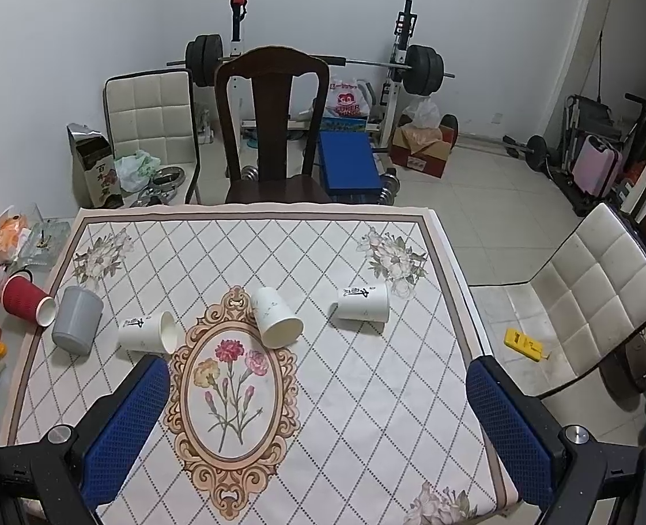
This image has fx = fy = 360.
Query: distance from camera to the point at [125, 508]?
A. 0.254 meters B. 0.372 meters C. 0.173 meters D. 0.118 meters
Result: B
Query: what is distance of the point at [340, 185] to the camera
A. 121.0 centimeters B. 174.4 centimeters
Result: B
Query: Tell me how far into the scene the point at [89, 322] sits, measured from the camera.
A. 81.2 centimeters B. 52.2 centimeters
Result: B
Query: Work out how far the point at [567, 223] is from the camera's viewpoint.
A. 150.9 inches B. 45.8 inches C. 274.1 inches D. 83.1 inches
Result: D
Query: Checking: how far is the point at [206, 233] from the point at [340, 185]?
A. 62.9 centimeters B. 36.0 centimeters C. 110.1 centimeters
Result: C
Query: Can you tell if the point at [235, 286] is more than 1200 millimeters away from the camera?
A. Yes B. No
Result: B
